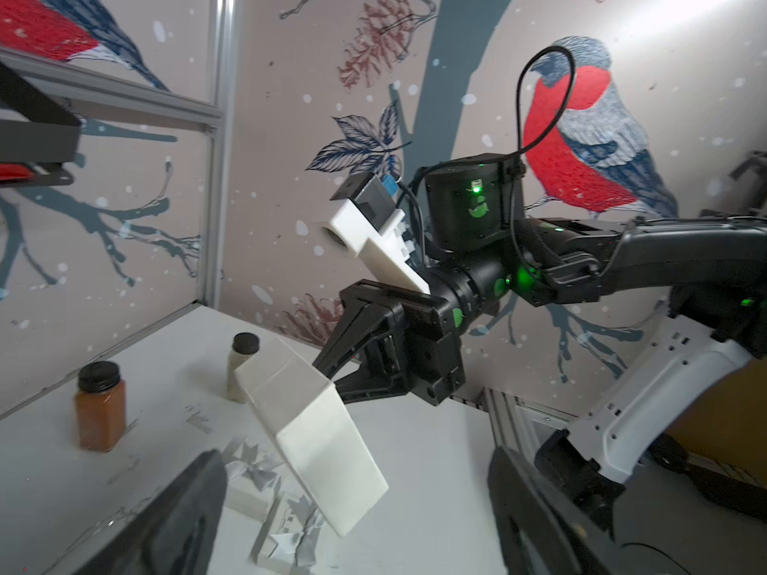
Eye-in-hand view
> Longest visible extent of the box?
97 mm
